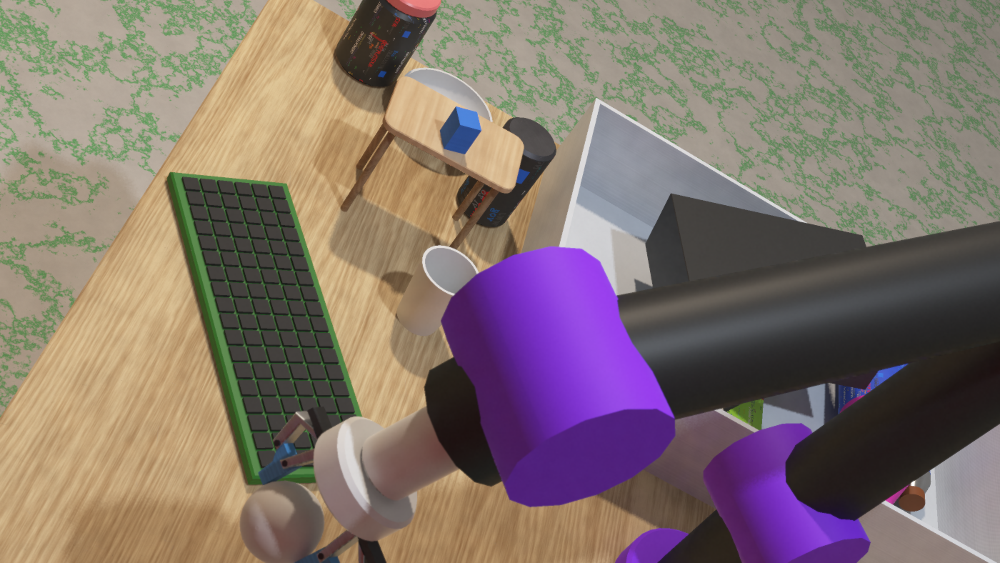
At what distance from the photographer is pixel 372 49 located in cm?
168.4

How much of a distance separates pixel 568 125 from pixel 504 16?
355mm

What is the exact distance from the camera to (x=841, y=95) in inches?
162.69

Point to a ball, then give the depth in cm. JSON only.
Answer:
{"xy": [281, 522], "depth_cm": 95.4}

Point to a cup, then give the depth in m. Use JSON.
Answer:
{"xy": [425, 291], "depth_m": 1.452}

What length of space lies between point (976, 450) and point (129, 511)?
1028mm

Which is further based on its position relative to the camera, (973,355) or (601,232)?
(601,232)

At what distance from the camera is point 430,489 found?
1.375 metres

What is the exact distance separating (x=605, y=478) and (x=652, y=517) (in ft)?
2.063

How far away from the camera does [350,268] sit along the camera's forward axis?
1.512 m

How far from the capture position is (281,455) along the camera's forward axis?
38.48 inches

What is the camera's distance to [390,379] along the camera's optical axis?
1440 mm

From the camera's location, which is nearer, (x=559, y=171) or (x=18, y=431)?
(x=18, y=431)

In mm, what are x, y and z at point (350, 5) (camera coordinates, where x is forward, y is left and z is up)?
(3213, 332, 612)

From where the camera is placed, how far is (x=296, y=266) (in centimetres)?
145.1

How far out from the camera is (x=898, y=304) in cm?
95.4

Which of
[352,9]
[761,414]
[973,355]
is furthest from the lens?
[352,9]

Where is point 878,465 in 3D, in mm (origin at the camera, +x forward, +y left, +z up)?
(1223, -320, -155)

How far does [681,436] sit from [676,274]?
19.7 cm
